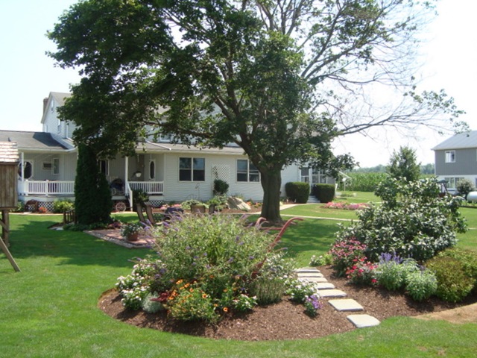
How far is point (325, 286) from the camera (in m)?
7.25
